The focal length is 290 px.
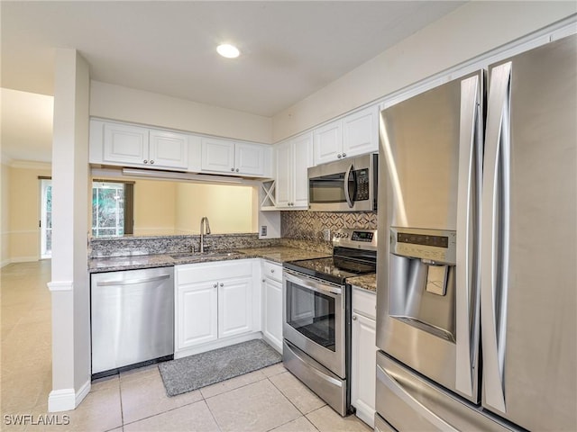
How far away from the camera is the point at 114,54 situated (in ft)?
7.00

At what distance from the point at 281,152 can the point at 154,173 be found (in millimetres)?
1379

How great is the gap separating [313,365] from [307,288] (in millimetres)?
564

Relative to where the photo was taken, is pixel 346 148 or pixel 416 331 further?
pixel 346 148

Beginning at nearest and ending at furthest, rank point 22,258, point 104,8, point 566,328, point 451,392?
point 566,328, point 451,392, point 104,8, point 22,258

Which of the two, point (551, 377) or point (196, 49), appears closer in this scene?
point (551, 377)

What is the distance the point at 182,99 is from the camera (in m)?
2.94

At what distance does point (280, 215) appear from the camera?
155 inches

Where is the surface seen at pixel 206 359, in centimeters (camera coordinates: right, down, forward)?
(-76, 132, 266)

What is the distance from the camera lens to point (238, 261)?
293 centimetres

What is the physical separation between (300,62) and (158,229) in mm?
5122

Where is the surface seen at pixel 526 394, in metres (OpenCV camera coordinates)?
(0.73, 0.55, 0.89)

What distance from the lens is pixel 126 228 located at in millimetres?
6141

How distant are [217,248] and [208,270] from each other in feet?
2.29

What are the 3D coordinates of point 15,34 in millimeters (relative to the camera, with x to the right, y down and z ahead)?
(-1778, -1184, 1887)

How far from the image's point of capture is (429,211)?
117 centimetres

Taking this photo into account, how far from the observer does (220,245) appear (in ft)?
11.4

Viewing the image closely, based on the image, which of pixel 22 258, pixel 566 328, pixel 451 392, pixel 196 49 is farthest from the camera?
pixel 22 258

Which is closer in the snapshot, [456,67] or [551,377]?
[551,377]

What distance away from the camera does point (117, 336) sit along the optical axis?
241cm

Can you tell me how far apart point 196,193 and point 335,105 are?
332 centimetres

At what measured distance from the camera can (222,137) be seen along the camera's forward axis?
3186 mm

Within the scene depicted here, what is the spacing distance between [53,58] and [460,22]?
277 centimetres
